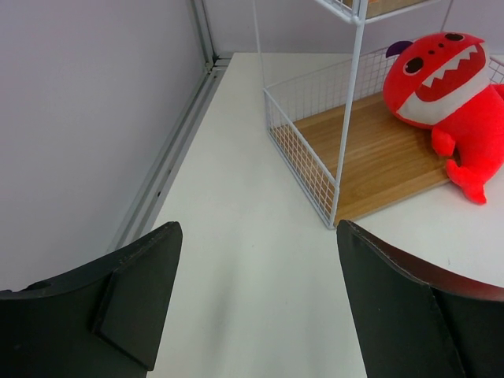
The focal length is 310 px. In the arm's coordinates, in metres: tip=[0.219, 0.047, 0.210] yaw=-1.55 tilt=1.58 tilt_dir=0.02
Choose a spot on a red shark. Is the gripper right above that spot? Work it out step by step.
Red shark: at (438, 90)
Going straight down, the gripper lands at: (280, 340)
Gap right in the picture ≈ 0.205 m
Gap up in the picture ≈ 0.251 m
Picture right, in the arm's axes = (cos(yaw), sin(yaw)) = (cos(-1.55), sin(-1.55)) = (0.021, -1.000)
Picture up, in the arm's axes = (-sin(yaw), cos(yaw)) = (1.000, 0.021)
Move = gap right * picture right + gap up * picture up = 0.205 * (0.021, -1.000) + 0.251 * (1.000, 0.021) = (0.255, -0.200) m
Goal = tip + move = (0.219, 0.047) + (0.255, -0.200) = (0.474, -0.153) m
Length of the move = sqrt(0.255^2 + (-0.200)^2) = 0.324 m
Lined up (within 0.02 m)? 0.324 >= 0.02, so no
